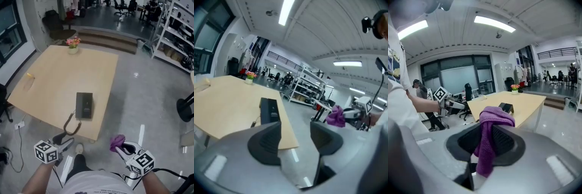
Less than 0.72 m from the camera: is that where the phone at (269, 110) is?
yep
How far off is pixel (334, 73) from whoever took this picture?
about 3.14 m
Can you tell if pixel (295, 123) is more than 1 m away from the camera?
yep
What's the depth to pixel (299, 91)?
about 3.07 m
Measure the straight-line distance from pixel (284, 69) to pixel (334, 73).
about 5.93 m
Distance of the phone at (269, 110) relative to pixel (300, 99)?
about 2.87 m
